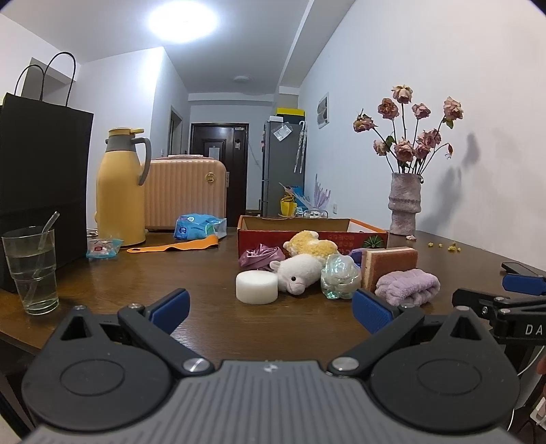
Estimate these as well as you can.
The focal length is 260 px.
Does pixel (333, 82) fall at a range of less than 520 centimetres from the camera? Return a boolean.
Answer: true
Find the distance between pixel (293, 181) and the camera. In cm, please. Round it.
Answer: 341 centimetres
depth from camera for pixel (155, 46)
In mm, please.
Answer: 2421 millimetres
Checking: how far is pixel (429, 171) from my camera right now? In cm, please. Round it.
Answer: 99 centimetres
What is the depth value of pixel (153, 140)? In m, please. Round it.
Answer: 2.78 metres
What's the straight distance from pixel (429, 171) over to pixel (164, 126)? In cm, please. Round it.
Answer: 333 centimetres
